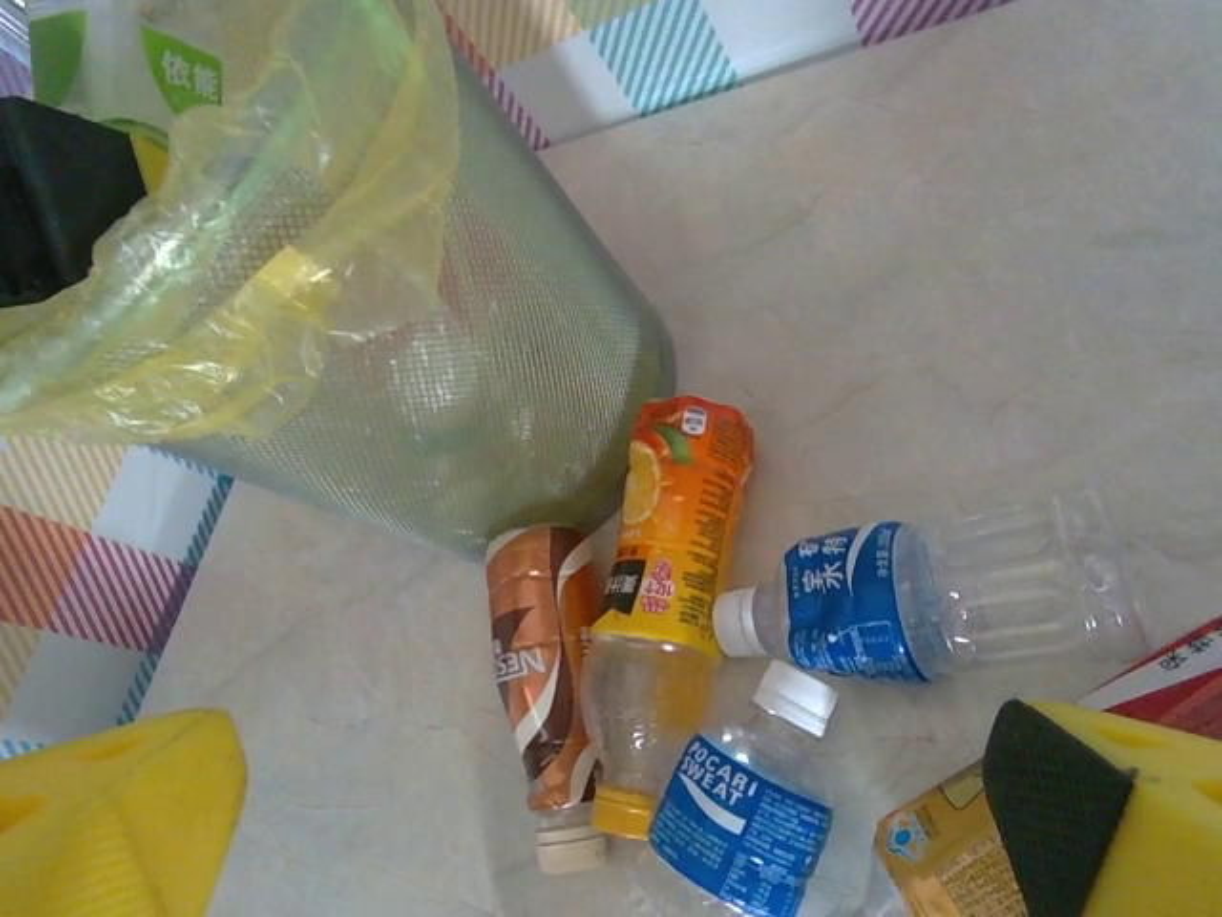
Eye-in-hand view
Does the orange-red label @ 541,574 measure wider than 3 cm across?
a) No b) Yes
b) Yes

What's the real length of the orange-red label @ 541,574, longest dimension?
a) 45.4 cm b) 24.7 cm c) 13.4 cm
c) 13.4 cm

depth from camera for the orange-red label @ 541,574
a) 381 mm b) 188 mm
a) 381 mm

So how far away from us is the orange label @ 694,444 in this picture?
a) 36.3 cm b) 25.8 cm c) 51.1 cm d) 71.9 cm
a) 36.3 cm

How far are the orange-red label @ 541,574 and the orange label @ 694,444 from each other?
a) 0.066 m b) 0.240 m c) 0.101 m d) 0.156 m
c) 0.101 m

